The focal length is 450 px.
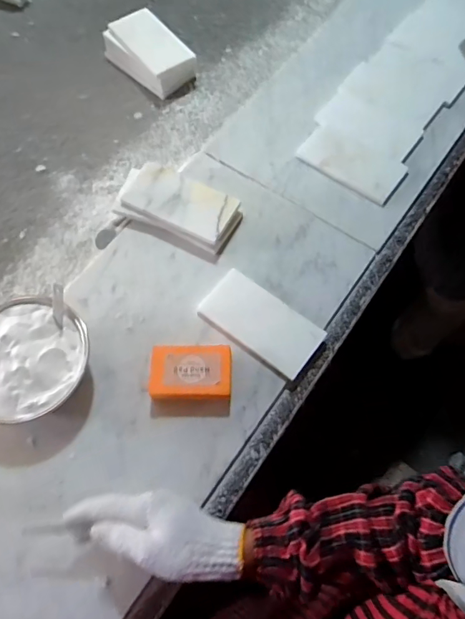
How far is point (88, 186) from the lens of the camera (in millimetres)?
669

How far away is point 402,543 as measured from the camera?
15.10 inches

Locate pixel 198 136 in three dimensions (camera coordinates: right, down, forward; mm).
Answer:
(-54, -273, 712)

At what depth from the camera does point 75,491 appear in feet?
1.631

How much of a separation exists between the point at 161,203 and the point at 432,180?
0.402 metres

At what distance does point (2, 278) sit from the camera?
614 mm

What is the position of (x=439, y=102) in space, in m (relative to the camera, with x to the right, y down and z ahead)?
(0.330, -0.331, 0.717)

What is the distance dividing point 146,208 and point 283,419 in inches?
12.96

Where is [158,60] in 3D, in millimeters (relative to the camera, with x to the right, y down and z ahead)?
(-117, -395, 715)

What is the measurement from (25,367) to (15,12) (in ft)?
2.314

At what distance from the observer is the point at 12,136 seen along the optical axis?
0.717 meters

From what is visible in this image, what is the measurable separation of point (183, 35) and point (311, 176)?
0.379 metres

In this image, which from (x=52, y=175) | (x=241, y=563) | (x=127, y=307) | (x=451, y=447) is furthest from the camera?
(x=451, y=447)

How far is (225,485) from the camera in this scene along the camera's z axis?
505 mm

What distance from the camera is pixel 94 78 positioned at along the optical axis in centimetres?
76.4

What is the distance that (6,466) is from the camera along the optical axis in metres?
0.507

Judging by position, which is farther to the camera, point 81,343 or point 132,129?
point 132,129

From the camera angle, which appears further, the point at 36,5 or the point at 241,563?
the point at 36,5

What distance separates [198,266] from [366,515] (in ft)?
1.168

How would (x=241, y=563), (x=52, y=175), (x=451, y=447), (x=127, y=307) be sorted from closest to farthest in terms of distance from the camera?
1. (x=241, y=563)
2. (x=127, y=307)
3. (x=52, y=175)
4. (x=451, y=447)

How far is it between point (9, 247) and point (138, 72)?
356mm

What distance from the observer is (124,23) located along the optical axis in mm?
745
